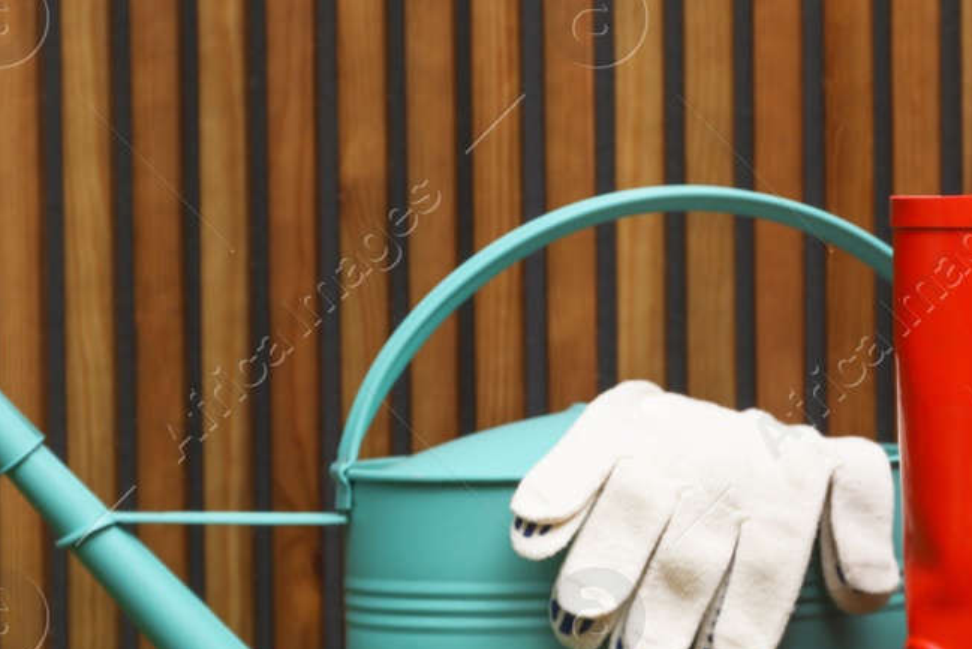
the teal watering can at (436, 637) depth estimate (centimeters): 150.8
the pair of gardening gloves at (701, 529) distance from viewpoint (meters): 1.486
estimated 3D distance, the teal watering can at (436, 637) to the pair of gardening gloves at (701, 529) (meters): 0.146
